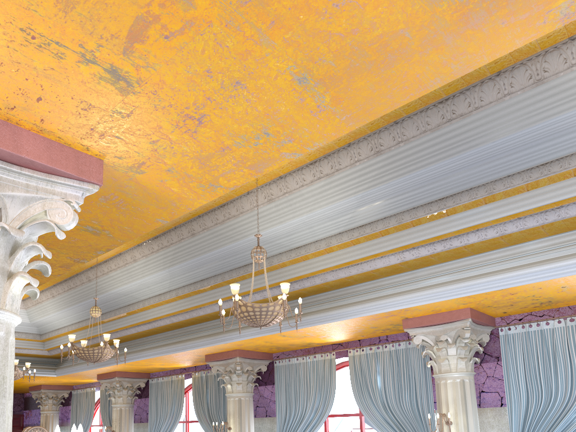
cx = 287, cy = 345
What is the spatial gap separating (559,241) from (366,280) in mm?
2561

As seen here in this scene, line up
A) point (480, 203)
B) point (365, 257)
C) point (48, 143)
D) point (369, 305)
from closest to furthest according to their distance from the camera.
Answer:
point (48, 143) → point (480, 203) → point (365, 257) → point (369, 305)

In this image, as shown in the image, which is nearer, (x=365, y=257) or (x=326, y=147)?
(x=326, y=147)

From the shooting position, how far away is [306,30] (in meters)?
1.85

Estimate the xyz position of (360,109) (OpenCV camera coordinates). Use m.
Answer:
(0.35, -1.14, 2.34)

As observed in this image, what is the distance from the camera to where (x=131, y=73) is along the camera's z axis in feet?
6.71

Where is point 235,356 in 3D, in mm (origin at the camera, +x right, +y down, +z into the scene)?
(-1078, 234, 9877)

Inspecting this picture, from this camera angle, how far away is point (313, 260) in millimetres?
7011

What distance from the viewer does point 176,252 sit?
26.5ft

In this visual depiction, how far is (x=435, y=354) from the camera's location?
289 inches

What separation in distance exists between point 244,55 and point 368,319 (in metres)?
5.64

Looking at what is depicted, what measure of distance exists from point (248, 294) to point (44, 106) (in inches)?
232

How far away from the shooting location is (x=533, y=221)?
17.4 feet

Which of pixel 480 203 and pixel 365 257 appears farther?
pixel 365 257

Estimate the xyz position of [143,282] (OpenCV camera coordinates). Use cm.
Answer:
(-275, -119, 914)

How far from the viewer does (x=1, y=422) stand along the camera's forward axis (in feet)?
7.96

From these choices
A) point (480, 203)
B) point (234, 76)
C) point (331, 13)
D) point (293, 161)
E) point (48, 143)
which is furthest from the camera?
point (293, 161)

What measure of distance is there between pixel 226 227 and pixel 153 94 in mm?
5101

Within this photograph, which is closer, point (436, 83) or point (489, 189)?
point (436, 83)

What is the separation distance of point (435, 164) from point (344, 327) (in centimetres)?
325

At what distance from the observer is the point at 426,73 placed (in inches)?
82.9

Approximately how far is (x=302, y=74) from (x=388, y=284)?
5220 mm

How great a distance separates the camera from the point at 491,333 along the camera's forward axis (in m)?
7.60
